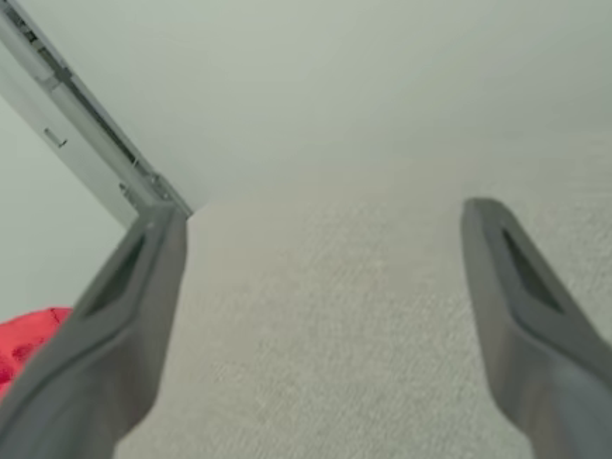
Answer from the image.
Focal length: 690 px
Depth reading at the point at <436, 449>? The point at <436, 449> has a depth from the camera of 13.4 inches.
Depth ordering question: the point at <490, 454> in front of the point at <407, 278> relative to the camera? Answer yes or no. Yes.
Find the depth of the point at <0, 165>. Measured from the camera, the point at <0, 165> is 39.9 inches away.
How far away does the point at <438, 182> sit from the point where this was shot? From where the picture was taken, the point at <438, 182> is about 20.6 inches away.
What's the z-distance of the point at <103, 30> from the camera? Measured from the camera, the point at <103, 30> is 45.7 inches away.
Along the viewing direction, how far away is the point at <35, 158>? The z-distance from the camera to the point at <35, 158> is 41.3 inches.
